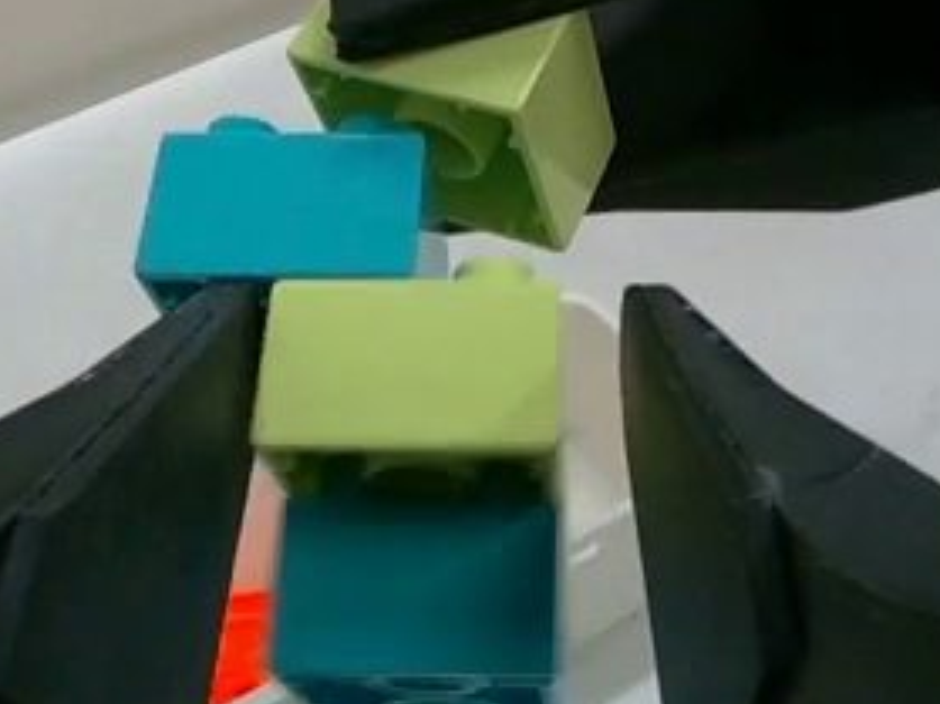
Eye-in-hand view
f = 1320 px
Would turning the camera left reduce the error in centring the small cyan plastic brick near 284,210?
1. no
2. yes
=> 2
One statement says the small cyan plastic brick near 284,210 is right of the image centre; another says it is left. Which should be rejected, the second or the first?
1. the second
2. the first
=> 2
